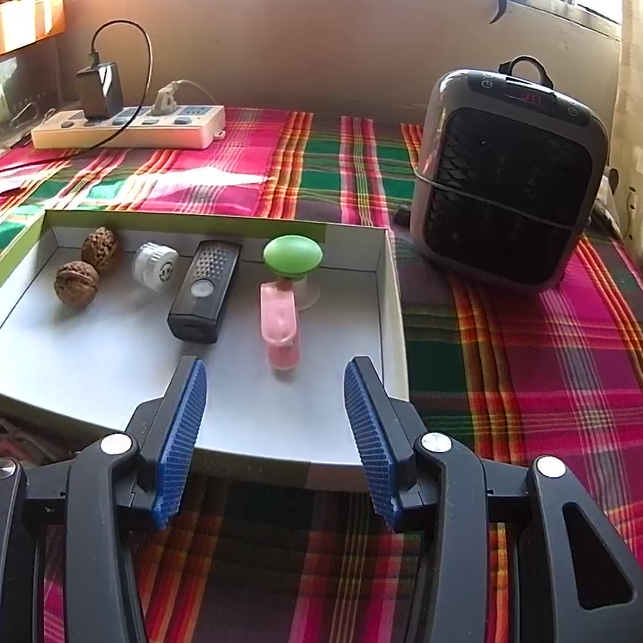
Roughly how far is the pink clip at (279, 327) from the green knob at (293, 253) in the actual scene?
A) 13 centimeters
B) 8 centimeters
C) 3 centimeters
D) 5 centimeters
D)

How far into the scene is the small white jar, counting from the camera?
A) 43 centimeters
B) 22 centimeters
C) 6 centimeters
D) 12 centimeters
B)

Please give distance of the plaid tablecloth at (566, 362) from the black remote at (205, 300).
A) 96 centimeters
B) 46 centimeters
C) 22 centimeters
C)

